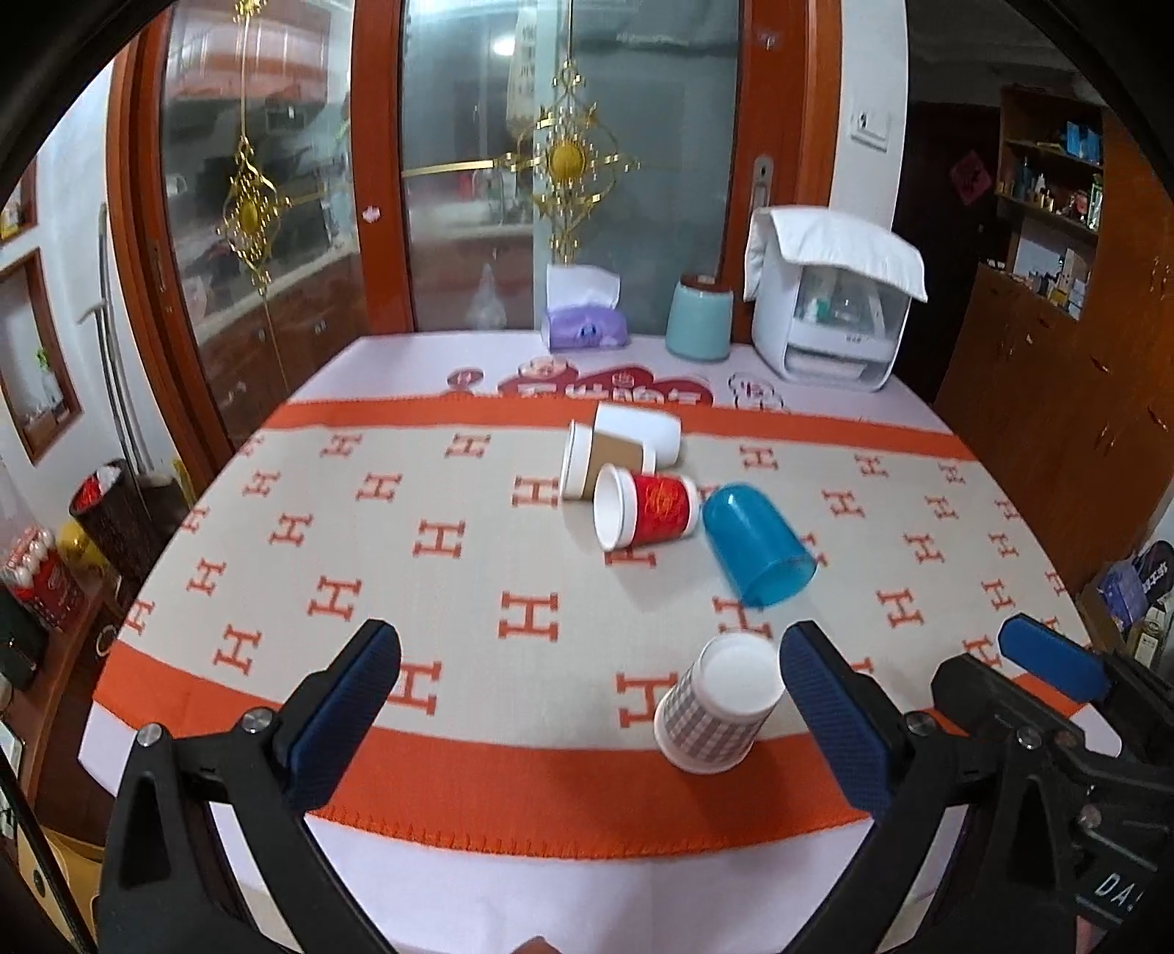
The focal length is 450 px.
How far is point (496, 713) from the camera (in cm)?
28.3
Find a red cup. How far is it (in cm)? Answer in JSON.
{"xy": [637, 508], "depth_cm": 36.5}
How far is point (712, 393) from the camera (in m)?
0.643
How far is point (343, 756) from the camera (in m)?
0.072
